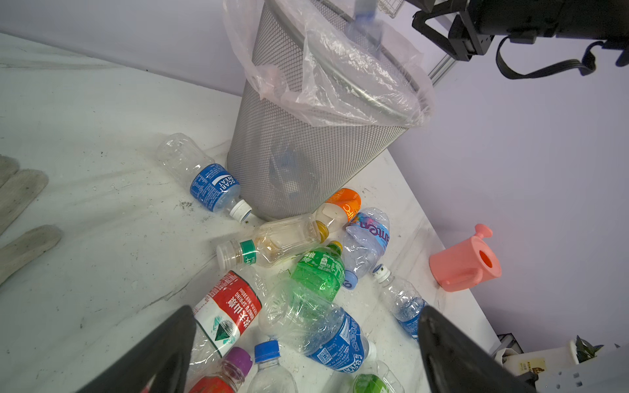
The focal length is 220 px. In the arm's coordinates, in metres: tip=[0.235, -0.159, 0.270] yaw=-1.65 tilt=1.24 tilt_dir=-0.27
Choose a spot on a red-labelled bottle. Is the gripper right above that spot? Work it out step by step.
Red-labelled bottle: pixel (228, 310)
Spot straight below the gripper: (208, 373)
Offset right in the image ~ 0.004 m
Offset up in the image ~ 0.054 m
Image right, in the arm's axes = (cos(yaw), sin(yaw)) = (cos(-1.65), sin(-1.65)) = (-0.079, -0.997)
Image up, in the arm's axes = (-sin(yaw), cos(yaw)) = (0.997, -0.079)
Move = offset right * image right + offset up * image up = 0.004 * (-0.079, -0.997) + 0.054 * (0.997, -0.079) = (0.054, -0.008) m
Target = tip + move = (0.235, -0.159) + (0.054, -0.008) = (0.289, -0.167) m
Distance to move = sqrt(0.054**2 + (-0.008)**2) = 0.055 m
Lined up (within 0.02 m)? 0.055 >= 0.02, so no
